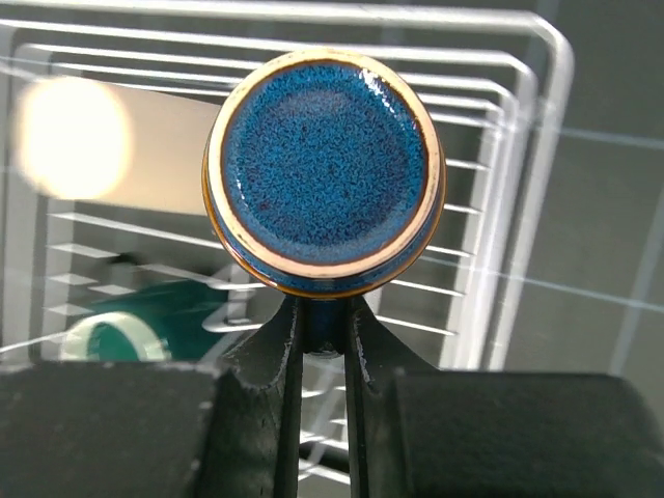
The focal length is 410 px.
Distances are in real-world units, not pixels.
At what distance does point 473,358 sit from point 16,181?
1.542 feet

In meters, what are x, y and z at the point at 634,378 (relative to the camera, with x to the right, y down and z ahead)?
(0.214, 0.092, 0.286)

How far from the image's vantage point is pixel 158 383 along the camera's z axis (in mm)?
34

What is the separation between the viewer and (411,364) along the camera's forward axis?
0.269 ft

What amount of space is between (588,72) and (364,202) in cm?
26.7

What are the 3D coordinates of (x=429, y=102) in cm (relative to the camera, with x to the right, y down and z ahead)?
(7.1, -10.9, 30.2)

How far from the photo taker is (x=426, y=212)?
10.3 centimetres

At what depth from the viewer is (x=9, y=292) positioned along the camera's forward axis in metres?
0.426

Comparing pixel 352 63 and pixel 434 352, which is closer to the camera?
pixel 352 63

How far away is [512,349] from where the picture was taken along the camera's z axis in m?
0.304

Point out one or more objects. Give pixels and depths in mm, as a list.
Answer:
- dark blue mug (323, 187): 104 mm

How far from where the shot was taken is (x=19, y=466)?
3.0cm

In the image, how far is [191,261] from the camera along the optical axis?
1.206 feet

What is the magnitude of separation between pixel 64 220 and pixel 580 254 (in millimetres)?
459

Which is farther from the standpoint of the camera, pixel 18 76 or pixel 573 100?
pixel 18 76

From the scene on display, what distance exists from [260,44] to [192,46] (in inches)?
2.54

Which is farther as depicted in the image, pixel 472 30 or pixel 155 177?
pixel 472 30

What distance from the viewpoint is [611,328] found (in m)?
0.287
